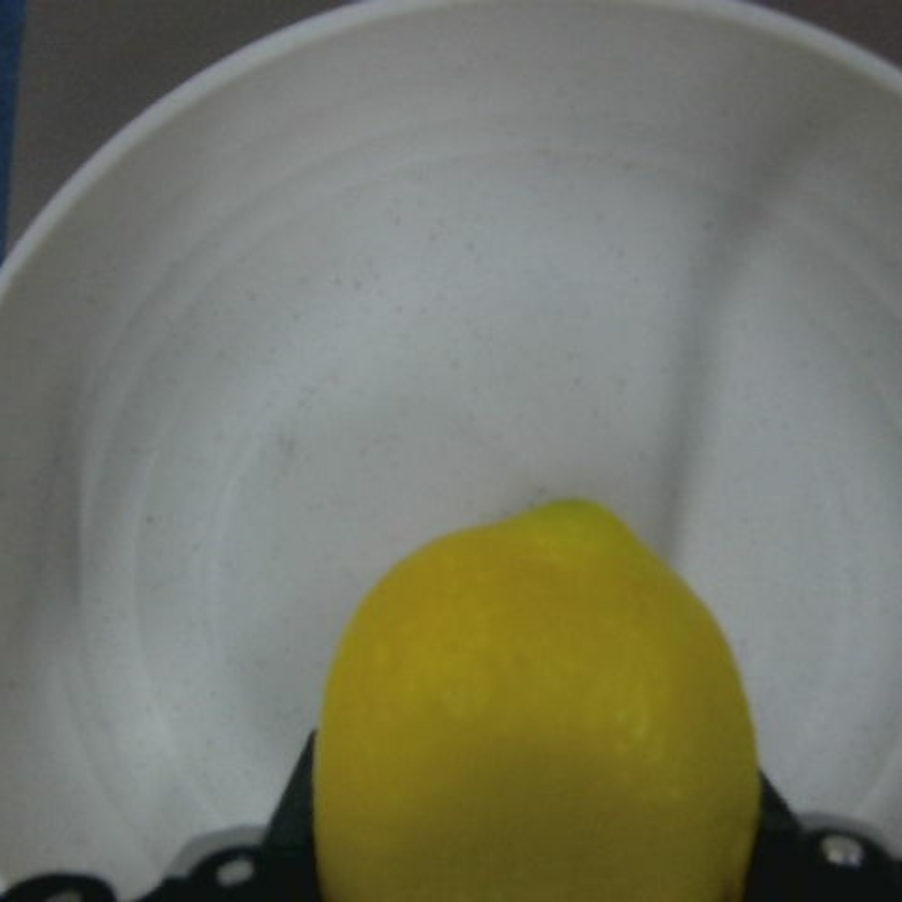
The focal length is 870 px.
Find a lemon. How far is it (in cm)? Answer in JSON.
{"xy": [536, 728], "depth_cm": 10.7}
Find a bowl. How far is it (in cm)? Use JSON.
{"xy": [436, 267], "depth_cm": 14.5}
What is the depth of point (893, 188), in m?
0.128
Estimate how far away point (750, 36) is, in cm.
11.9
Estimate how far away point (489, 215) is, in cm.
14.2
